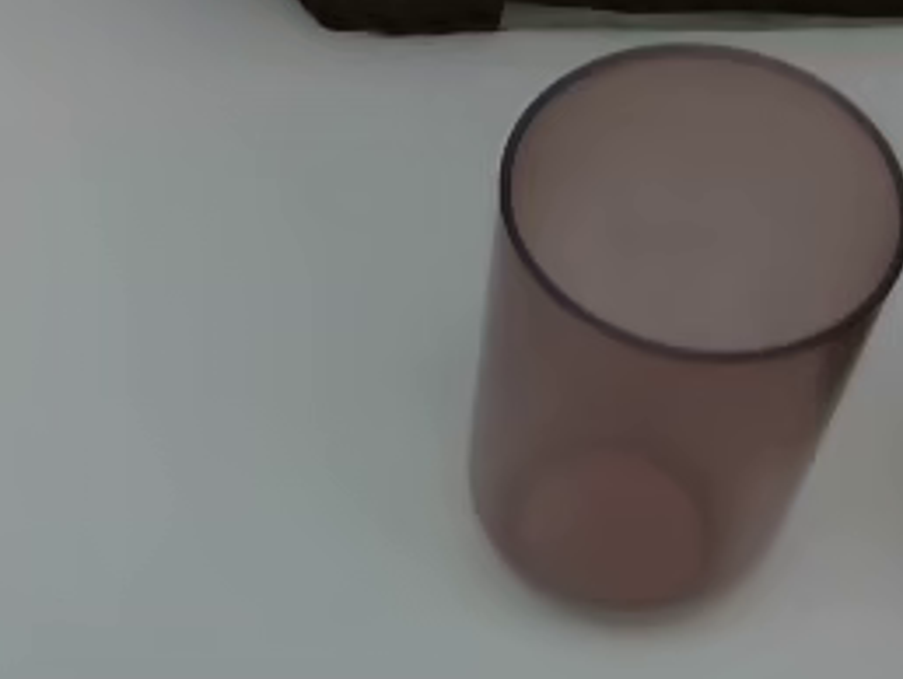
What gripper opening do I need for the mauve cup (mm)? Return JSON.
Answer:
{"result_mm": 62}
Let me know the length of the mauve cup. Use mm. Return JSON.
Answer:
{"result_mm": 104}
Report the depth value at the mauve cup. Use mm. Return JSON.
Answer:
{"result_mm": 377}
